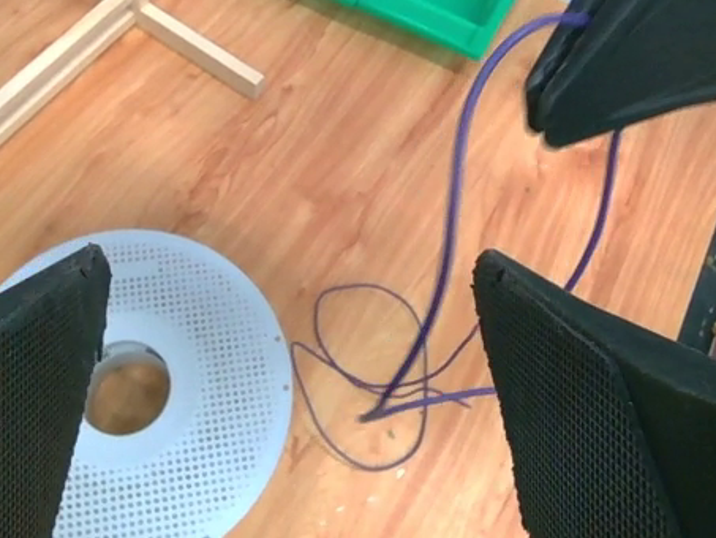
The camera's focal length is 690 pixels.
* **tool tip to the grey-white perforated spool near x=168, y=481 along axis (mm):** 28
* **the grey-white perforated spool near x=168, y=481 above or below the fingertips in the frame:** below
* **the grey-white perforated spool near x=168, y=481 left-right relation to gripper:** left
